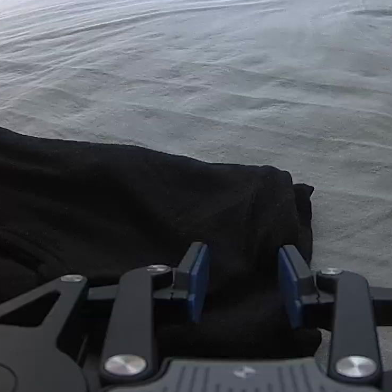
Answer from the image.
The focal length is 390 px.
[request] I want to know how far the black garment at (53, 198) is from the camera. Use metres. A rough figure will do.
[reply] 0.24 metres.
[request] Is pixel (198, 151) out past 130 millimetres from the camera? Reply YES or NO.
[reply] YES.
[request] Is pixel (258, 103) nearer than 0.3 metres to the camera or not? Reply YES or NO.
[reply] NO.
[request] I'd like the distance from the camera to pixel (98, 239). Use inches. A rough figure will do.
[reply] 8 inches.
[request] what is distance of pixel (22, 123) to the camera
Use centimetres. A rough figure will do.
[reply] 35 centimetres.
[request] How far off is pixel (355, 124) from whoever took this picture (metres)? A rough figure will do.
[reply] 0.32 metres.
